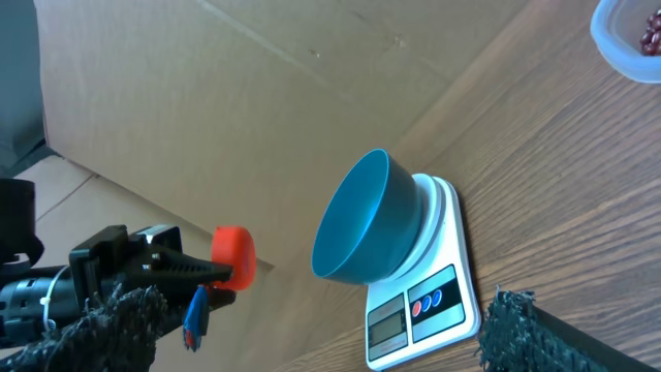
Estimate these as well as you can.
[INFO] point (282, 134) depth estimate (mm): 736
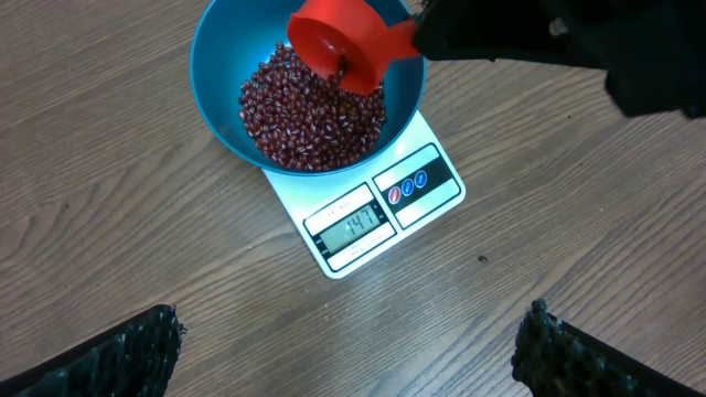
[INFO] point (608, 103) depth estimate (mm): 373
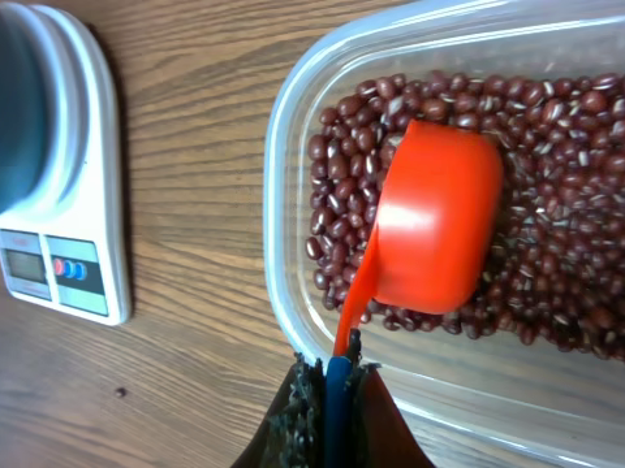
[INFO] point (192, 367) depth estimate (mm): 286
